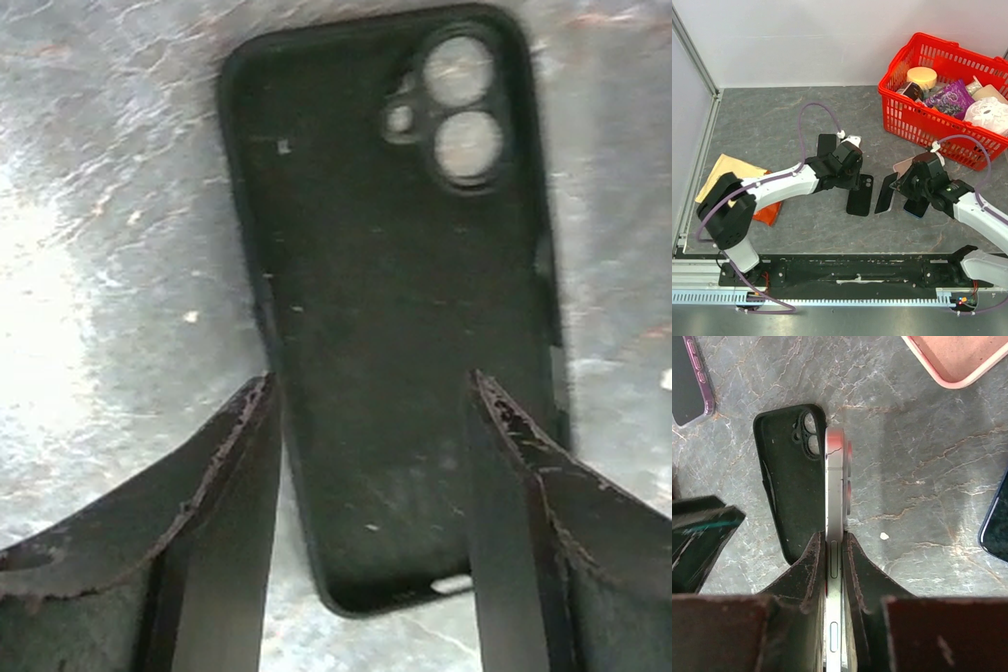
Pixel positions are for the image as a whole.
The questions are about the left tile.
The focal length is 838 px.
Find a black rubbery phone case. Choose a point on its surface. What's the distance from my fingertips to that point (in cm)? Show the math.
Where the fingertips would meet: pixel (371, 398), depth: about 14.9 cm
Black rubbery phone case: pixel (392, 273), depth: about 21.0 cm
Ahead = object depth - fingertip depth = 21.0 - 14.9 = 6.1 cm
Right of the fingertips: about 0.4 cm
Down from the fingertips: about -2.4 cm
Straight-line distance = sqrt(ahead^2 + right^2 + down^2) = sqrt(6.1^2 + 0.4^2 + (-2.4)^2) = 6.6 cm
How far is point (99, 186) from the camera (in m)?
0.19
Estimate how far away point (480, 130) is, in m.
0.21
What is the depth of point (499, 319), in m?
0.22
